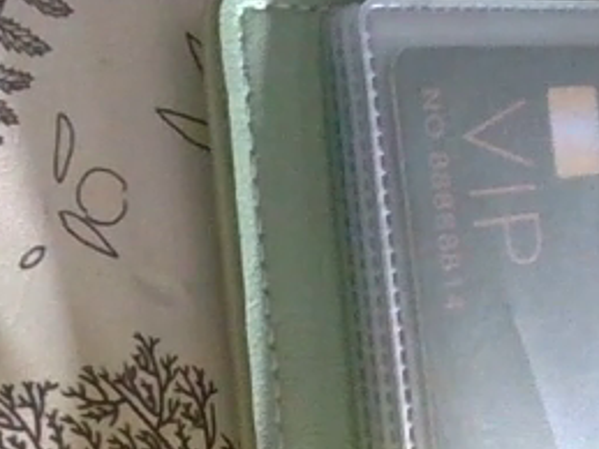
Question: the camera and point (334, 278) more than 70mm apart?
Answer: Yes.

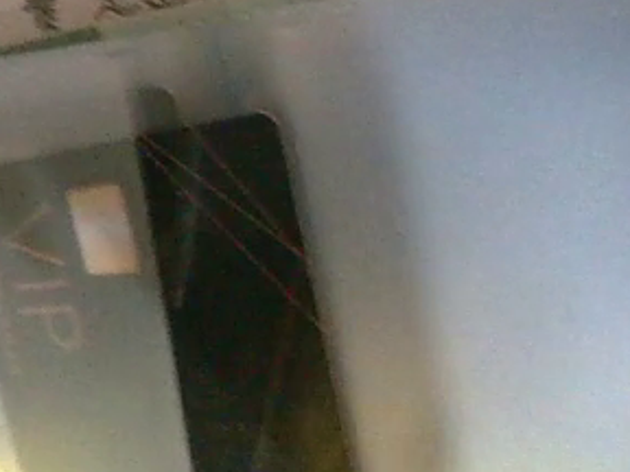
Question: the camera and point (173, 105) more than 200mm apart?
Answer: No.

